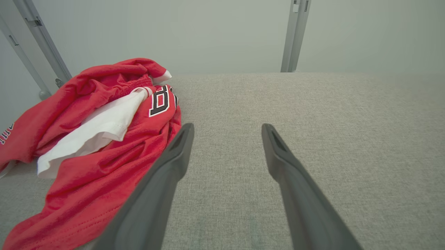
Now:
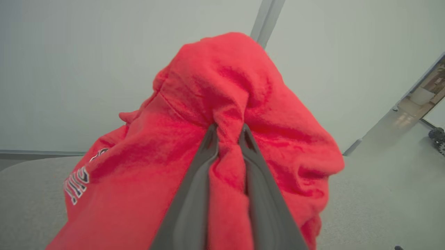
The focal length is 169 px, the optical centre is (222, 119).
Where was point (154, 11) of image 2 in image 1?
out of view
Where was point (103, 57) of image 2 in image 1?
[169, 10]
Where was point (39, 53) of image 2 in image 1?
[128, 20]
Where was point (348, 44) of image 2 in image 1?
out of view
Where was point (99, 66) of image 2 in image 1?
[167, 20]
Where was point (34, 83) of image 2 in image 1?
[129, 47]
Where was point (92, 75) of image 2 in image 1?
[164, 30]
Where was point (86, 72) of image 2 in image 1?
[159, 28]
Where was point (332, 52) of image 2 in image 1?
out of view
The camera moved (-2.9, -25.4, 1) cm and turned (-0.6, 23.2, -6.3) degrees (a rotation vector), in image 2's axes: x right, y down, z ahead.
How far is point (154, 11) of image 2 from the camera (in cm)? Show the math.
Match in image 1: out of view, so can't triangulate
Depth by eye ≈ 43.3 cm
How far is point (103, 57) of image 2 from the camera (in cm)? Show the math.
Match in image 1: (169, 10)
Lens distortion: small
With the camera's turn undone = (169, 10) rotated by (0.6, -23.2, 6.3) degrees = (94, -30)
Parallax in y = -30 − 57 = -87 px
Pixels from centre = -30 − 119 = -149 px
Depth = (focal length × move down − pixels from centre × move ahead) ÷ parallax = (169 × (-25.4) − (-149) × 1) ÷ (-87) = (-4292.6 − (-149)) ÷ (-87) = -4143.6 ÷ (-87) = 47.6 cm
